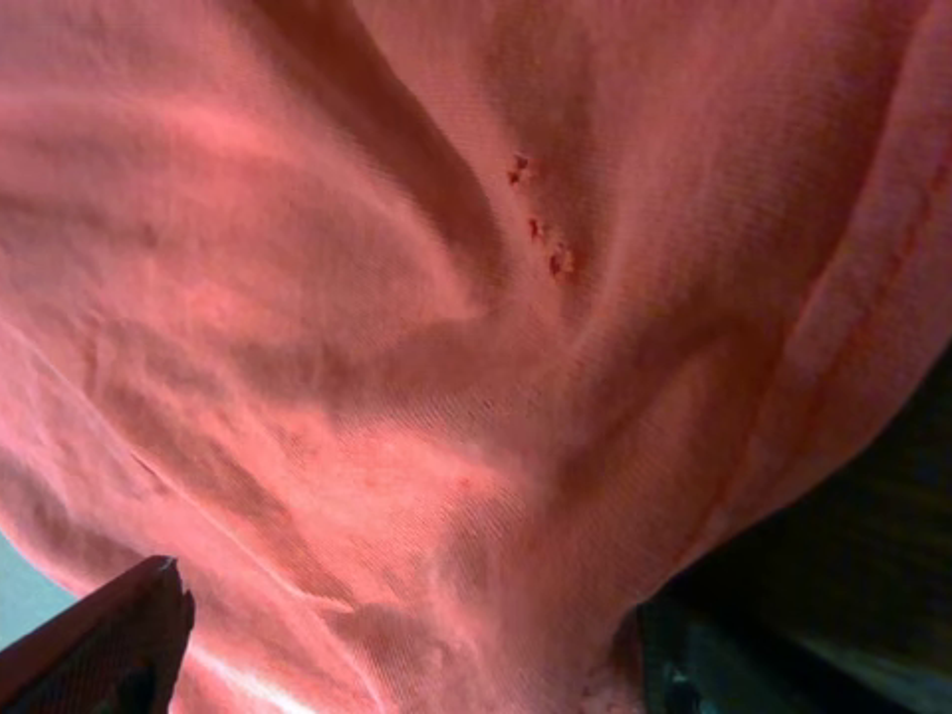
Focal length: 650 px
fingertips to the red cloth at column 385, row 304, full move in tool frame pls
Left 4 mm, then up 32 mm, then forward 34 mm

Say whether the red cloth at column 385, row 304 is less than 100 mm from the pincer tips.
Yep

